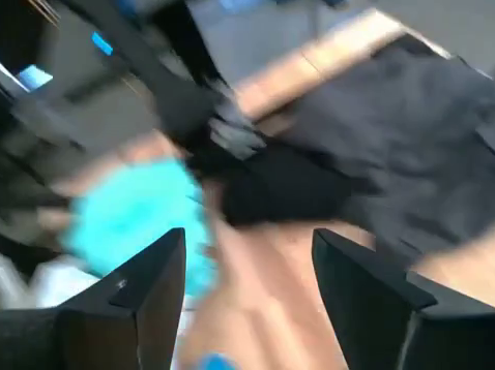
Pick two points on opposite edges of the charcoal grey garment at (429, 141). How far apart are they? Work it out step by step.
Actual size ≈ 24.1 cm
Endpoints: (372, 59), (488, 226)
Size in pixels = √((488 − 372)² + (226 − 59)²) = 203 px
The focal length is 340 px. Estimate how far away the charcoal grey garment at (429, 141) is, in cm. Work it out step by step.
Depth = focal length × actual size / size in pixels = 340 × 24.1 / 203 = 40.4 cm
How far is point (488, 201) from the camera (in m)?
0.347
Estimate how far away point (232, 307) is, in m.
0.421
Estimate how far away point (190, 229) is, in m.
0.421
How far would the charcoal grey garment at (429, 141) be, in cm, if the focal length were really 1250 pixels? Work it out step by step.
Depth = focal length × actual size / size in pixels = 1250 × 24.1 / 203 = 148.4 cm
